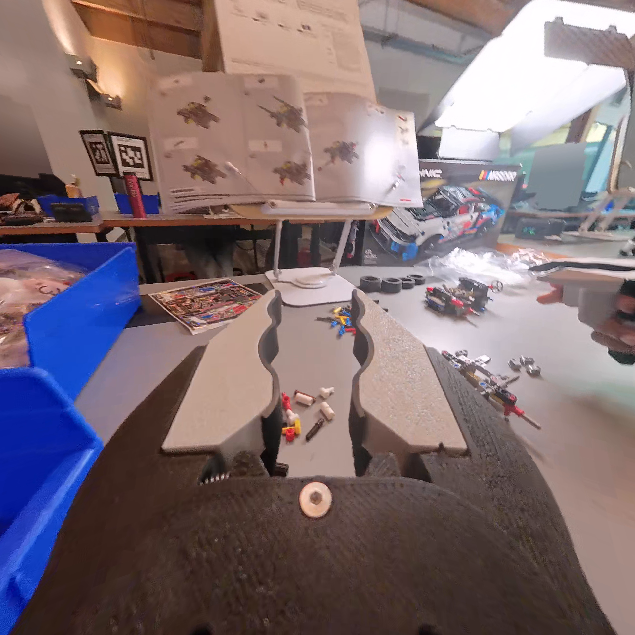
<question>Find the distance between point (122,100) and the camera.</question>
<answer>180.4 inches</answer>
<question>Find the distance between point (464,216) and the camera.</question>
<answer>27.7 inches</answer>
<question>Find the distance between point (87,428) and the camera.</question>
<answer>6.2 inches</answer>
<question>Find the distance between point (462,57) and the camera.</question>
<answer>175.3 inches</answer>
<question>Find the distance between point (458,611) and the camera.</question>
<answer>1.5 inches</answer>
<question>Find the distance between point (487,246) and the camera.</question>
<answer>29.5 inches</answer>
